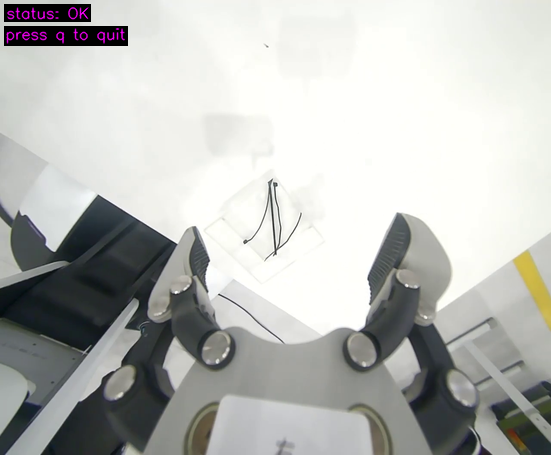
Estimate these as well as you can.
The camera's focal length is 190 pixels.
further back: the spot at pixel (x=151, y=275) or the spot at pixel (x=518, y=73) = the spot at pixel (x=151, y=275)
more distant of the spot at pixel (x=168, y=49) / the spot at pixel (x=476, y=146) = the spot at pixel (x=476, y=146)
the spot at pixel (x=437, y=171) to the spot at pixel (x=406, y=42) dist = 5 inches
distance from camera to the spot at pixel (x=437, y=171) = 9 inches
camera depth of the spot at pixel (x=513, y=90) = 8 inches
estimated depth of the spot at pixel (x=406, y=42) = 7 inches
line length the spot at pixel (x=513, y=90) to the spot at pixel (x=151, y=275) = 32 inches
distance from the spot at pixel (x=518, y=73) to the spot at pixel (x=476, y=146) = 3 inches
